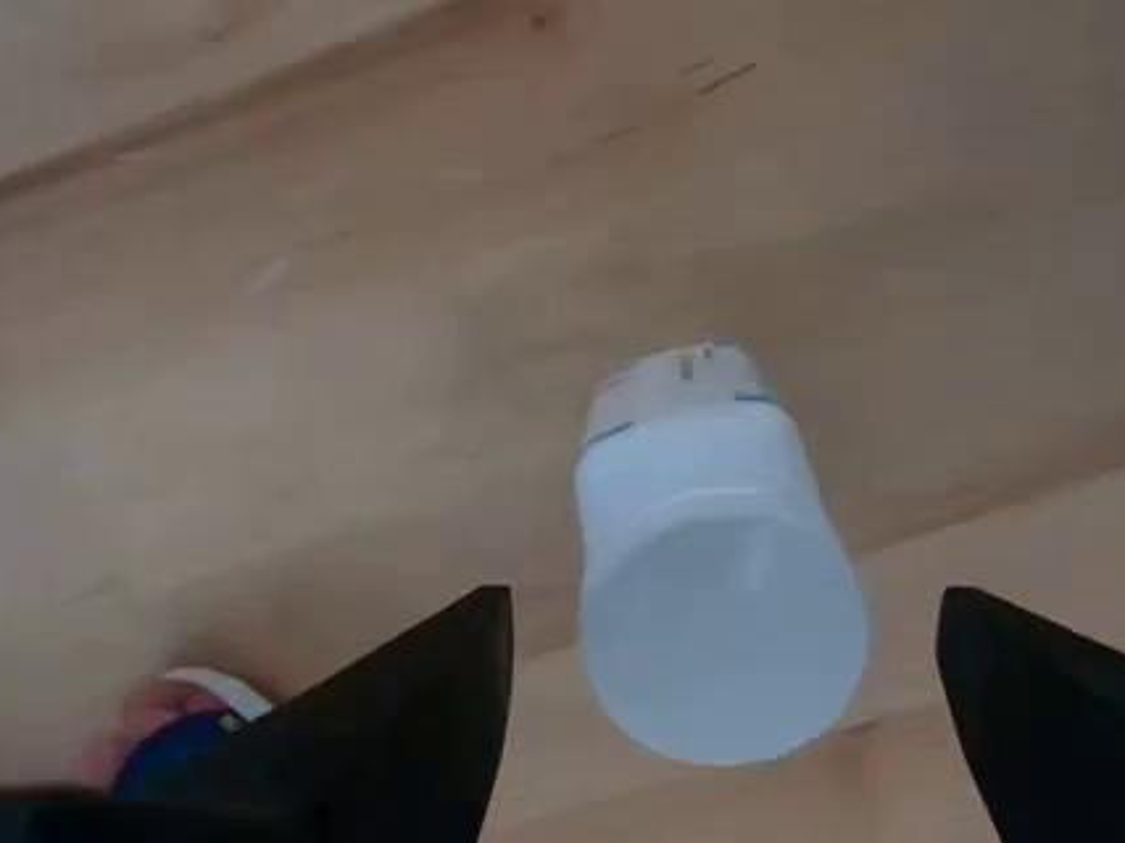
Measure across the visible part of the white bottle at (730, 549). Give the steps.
Physical size ≈ 3.4 cm
Edge pixels: (582, 607), (825, 513)
Size in pixels = √((825 - 582)² + (607 - 513)²) = 261 px
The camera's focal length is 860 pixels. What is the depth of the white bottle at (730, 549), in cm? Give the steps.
Depth = focal length · physical size / size in pixels = 860 · 3.4 / 261 = 11.2 cm
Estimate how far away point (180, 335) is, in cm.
18.2
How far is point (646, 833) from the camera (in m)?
0.23
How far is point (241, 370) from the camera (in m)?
0.18
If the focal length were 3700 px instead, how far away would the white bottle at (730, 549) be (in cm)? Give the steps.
Depth = focal length · physical size / size in pixels = 3700 · 3.4 / 261 = 48.2 cm
